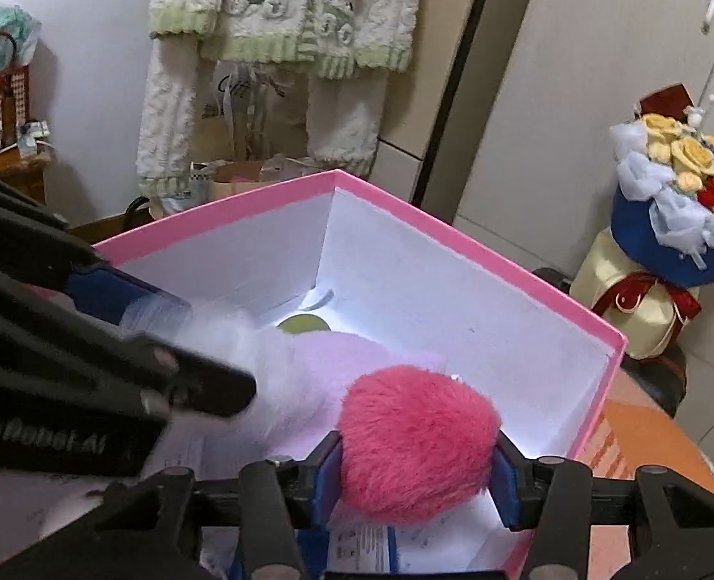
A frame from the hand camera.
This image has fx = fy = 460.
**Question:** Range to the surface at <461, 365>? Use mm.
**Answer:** Roughly 283 millimetres.

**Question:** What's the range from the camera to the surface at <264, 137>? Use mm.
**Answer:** Roughly 1390 millimetres.

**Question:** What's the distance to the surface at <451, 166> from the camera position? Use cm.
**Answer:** Roughly 108.9 centimetres.

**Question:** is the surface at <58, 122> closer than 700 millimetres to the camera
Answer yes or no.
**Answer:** No.

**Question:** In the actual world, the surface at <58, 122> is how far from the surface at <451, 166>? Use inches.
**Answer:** Roughly 44.9 inches.

